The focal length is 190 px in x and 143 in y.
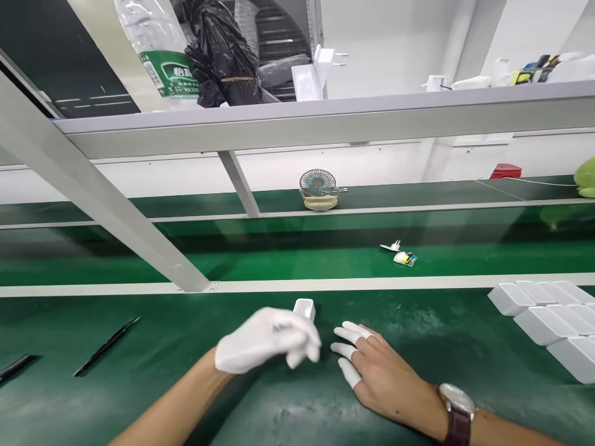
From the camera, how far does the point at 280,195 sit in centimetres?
94.8

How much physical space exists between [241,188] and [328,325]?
0.66 metres

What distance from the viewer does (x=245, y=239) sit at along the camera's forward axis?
2.324 feet

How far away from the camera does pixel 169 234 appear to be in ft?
2.25

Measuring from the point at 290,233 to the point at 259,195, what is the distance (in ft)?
1.30

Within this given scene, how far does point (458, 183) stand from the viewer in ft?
3.38

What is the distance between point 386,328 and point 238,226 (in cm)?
66.5

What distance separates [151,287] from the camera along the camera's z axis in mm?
555

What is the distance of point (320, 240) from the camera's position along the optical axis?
2.149 feet

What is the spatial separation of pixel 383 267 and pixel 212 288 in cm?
44.9

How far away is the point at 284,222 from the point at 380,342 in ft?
2.00

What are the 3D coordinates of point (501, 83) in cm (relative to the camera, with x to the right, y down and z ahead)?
(27.6, -25.1, 22.7)

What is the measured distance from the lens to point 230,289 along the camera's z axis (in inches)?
19.89

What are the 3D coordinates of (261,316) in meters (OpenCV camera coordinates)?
(-0.046, 0.164, 0.266)

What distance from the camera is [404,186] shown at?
1.05m

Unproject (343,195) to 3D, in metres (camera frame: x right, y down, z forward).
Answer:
(0.259, -0.201, 1.056)

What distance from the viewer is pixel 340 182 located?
268.5 centimetres
